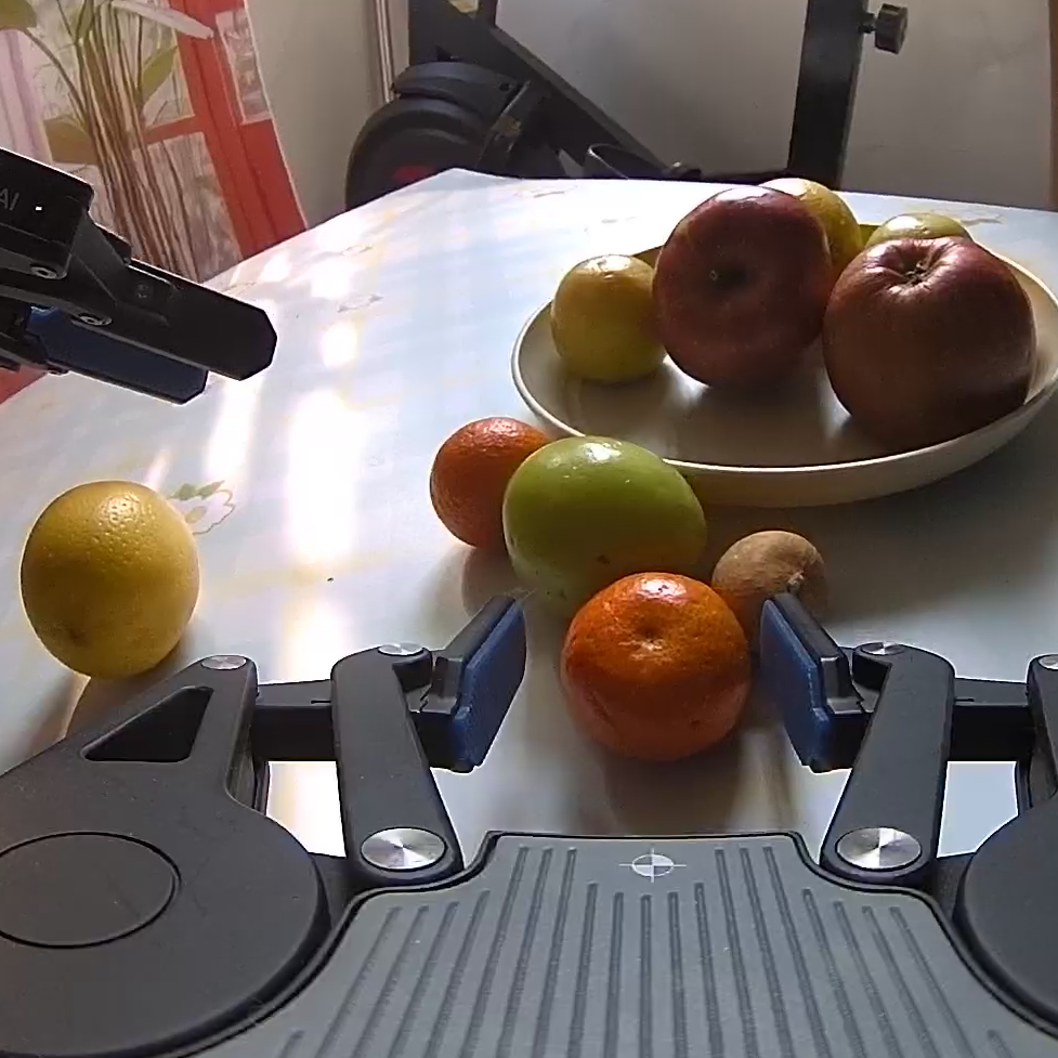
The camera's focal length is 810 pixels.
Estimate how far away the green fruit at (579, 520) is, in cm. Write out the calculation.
Physical size: about 4.6 cm
Endpoints: (507, 545), (689, 484)
Apparent size = sqrt((689 - 507)^2 + (545 - 484)^2) = 192 px
Depth = focal length * physical size / apparent size = 810 * 4.6 / 192 = 19.4 cm
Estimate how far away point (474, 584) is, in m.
0.221
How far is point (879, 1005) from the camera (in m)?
0.041
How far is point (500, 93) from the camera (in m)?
1.014
